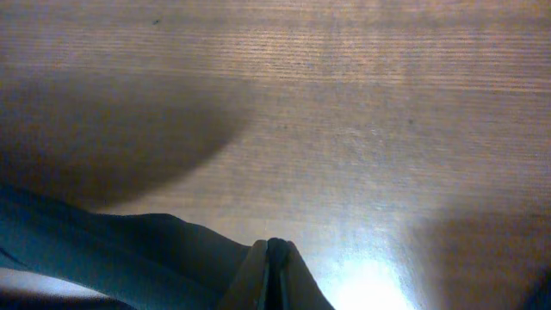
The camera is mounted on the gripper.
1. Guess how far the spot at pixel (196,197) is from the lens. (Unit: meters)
0.209 m from the camera.
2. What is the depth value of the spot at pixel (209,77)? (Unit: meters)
0.202 m, roughly.
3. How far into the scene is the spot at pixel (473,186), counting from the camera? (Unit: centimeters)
It's roughly 20.0 cm from the lens.
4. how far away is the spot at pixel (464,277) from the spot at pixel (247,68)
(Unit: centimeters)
Somewhere around 22.2 cm.
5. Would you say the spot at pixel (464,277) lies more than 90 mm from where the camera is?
Yes
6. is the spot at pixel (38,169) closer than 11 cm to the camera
No
